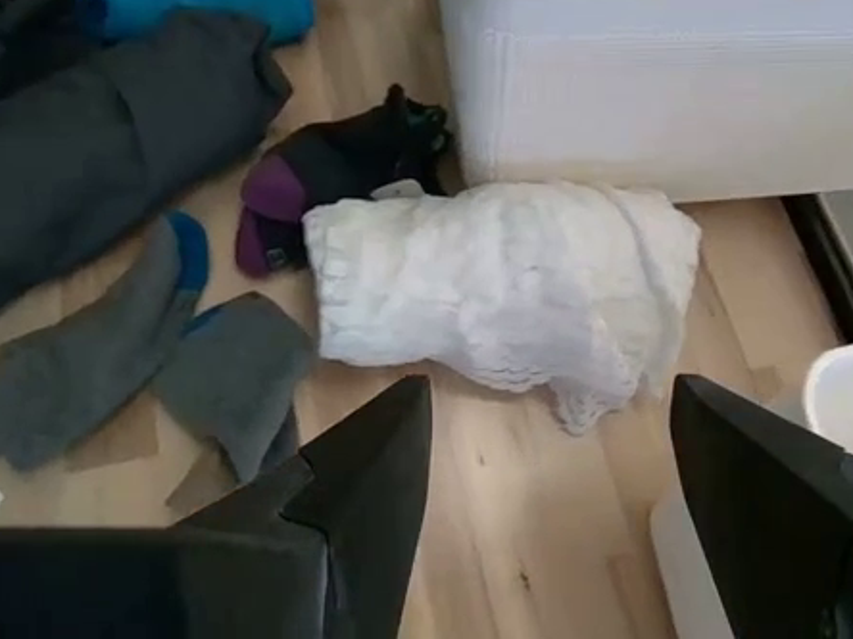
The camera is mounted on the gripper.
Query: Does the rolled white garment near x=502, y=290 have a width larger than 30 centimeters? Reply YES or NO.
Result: NO
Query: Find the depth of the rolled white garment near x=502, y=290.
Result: 0.347 meters
